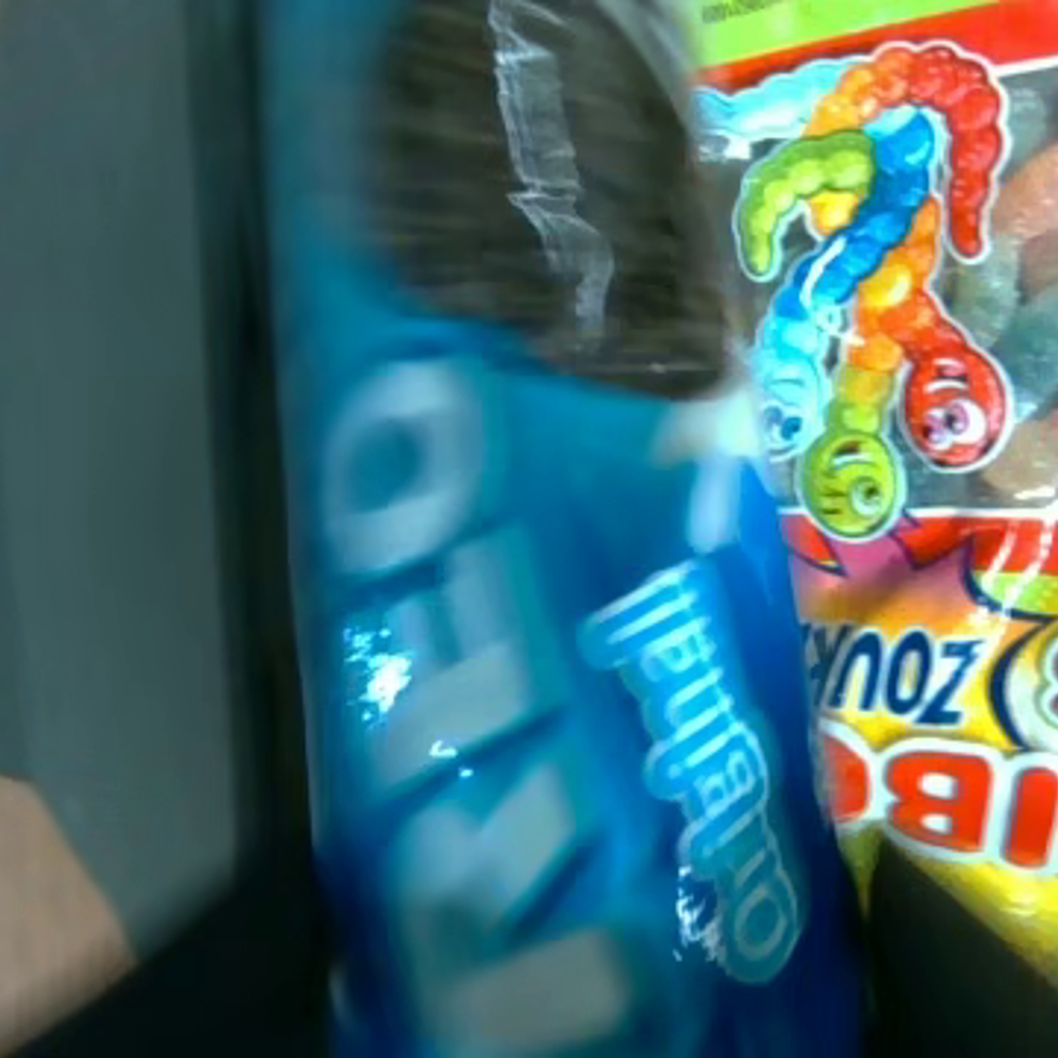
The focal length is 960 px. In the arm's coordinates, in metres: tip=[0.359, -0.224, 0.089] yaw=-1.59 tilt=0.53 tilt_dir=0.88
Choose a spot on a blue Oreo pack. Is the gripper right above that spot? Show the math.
Blue Oreo pack: pixel (586, 880)
Spot straight below the gripper: (572, 869)
Gap right in the image ≈ 0.011 m
Gap up in the image ≈ 0.010 m
Image right, in the arm's axes = (cos(yaw), sin(yaw)) = (cos(-1.59), sin(-1.59)) = (-0.019, -1.000)
Image up, in the arm's axes = (-sin(yaw), cos(yaw)) = (1.000, -0.019)
Move = gap right * image right + gap up * image up = 0.011 * (-0.019, -1.000) + 0.010 * (1.000, -0.019) = (0.010, -0.011) m
Goal = tip + move = (0.359, -0.224) + (0.010, -0.011) = (0.369, -0.235) m
Distance to move = sqrt(0.010^2 + (-0.011)^2) = 0.015 m
Lined up (within 0.02 m)? 0.015 < 0.02, so yes
